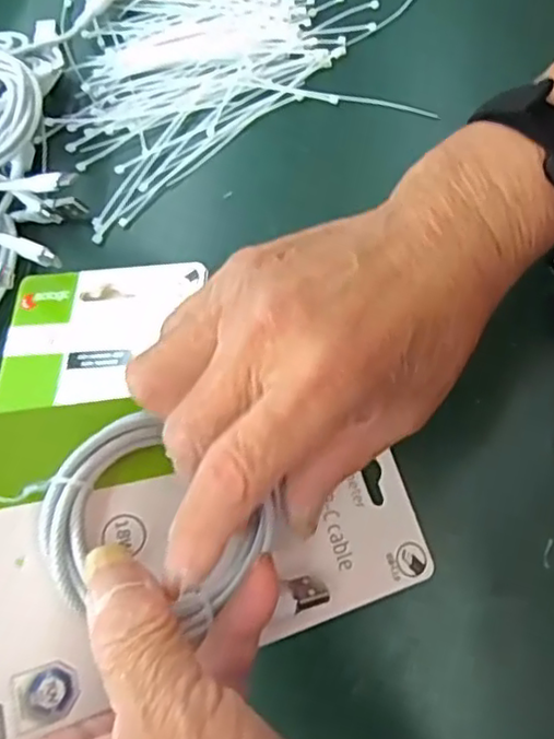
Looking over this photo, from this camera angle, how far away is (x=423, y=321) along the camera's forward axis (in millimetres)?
227

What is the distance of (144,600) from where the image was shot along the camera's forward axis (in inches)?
9.00

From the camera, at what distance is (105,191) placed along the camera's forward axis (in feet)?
1.32

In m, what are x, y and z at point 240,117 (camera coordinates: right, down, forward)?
(-0.019, -0.148, 0.391)

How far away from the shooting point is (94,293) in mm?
372

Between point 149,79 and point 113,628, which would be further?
point 149,79

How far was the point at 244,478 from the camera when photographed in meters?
0.21

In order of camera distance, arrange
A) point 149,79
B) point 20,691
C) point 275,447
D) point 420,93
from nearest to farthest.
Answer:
point 275,447
point 20,691
point 420,93
point 149,79

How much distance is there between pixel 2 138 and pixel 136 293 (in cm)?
10.6

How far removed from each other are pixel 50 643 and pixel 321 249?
150 mm

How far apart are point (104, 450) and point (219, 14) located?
290 millimetres

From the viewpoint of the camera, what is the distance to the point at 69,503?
0.812ft

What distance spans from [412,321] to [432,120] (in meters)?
0.19

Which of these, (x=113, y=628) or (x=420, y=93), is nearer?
(x=113, y=628)

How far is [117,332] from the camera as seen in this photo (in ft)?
1.18

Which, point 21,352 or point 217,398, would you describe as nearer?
point 217,398

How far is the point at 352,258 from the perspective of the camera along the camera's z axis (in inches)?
9.16

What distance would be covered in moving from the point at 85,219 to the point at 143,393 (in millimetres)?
190

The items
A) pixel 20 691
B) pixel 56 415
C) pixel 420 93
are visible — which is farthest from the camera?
pixel 420 93

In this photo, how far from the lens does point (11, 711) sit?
0.23m

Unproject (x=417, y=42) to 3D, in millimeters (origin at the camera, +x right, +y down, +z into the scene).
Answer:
(84, -199, 381)

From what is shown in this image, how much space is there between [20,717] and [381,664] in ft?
0.44

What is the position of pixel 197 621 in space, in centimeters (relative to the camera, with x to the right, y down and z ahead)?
(-2.3, 8.1, 25.5)
